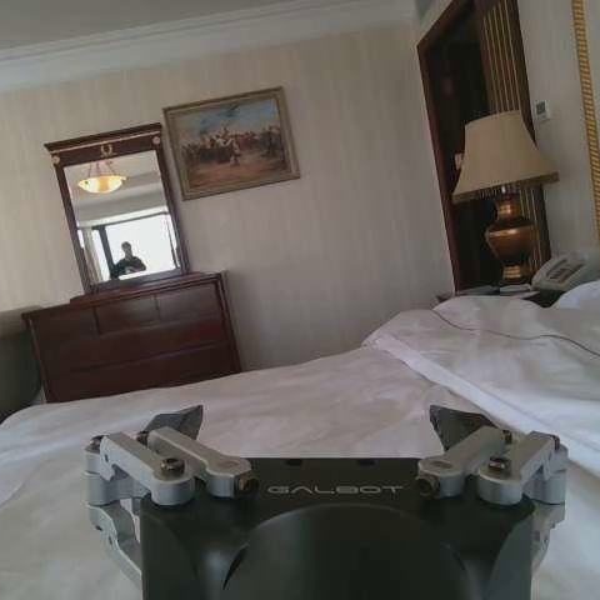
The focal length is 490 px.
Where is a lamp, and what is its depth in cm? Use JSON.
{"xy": [95, 184], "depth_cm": 312.7}
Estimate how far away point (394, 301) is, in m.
3.412
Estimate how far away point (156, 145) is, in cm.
313.1
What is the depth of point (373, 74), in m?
3.249
